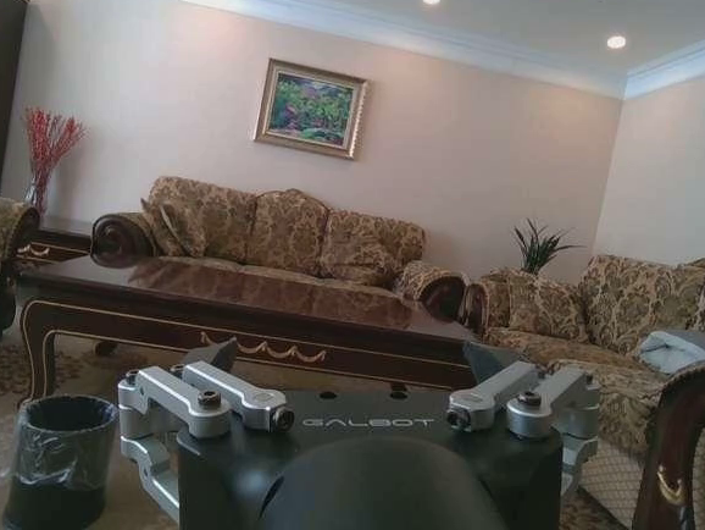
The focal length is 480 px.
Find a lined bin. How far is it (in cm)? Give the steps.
Pixel: (60, 458)
Opposite edges: (14, 457), (107, 471)
Apparent size = √((107 − 14)² + (471 − 457)²) = 94 px
Real size ≈ 21.3 cm
Distance = focal length × real size / apparent size = 480 × 21.3 / 94 = 108.8 cm
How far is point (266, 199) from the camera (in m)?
3.55
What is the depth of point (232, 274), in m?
2.40
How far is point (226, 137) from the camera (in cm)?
371.1
